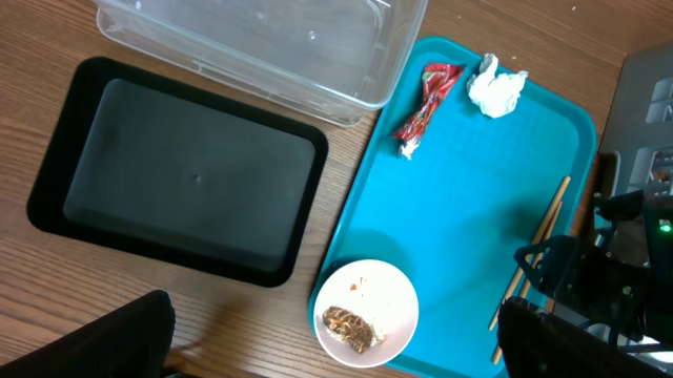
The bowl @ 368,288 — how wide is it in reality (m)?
0.124 meters
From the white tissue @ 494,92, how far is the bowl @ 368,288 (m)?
0.290 meters
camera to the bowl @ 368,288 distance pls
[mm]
411 millimeters
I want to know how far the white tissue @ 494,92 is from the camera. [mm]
429 millimeters
